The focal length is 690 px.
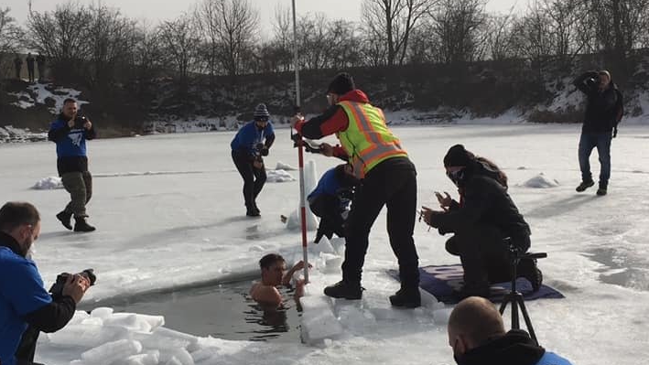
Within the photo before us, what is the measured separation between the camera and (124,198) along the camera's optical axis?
11.3m

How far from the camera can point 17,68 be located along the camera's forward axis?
3812cm

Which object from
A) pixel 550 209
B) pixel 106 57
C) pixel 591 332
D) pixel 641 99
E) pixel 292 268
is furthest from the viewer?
pixel 106 57

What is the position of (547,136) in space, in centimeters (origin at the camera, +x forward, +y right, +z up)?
(2201, 702, 144)

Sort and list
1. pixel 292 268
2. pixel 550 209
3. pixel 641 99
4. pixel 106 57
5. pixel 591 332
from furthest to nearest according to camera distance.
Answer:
pixel 106 57 > pixel 641 99 > pixel 550 209 > pixel 292 268 > pixel 591 332

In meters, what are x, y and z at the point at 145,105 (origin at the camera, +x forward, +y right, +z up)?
(41.71, -11.03, 4.73)

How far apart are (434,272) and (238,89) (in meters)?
38.6

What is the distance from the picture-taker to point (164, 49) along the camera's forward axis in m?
44.2

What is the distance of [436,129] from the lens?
3020cm

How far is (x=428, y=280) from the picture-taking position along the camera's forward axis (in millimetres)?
5540

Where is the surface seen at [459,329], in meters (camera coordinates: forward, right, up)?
(2.03, 0.39, -0.43)

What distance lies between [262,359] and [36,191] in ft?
31.6

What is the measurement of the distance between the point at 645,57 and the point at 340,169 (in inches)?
1254

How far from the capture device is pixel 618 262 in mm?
6162

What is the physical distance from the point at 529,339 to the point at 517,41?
40704mm

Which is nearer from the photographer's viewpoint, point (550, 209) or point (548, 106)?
point (550, 209)

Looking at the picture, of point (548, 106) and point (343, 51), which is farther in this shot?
point (343, 51)

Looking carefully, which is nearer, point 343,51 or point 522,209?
point 522,209

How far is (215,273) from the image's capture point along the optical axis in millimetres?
6165

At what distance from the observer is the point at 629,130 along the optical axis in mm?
24309

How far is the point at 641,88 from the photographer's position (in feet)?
108

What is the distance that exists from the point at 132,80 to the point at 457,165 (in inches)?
1592

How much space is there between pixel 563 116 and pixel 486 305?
3171 centimetres
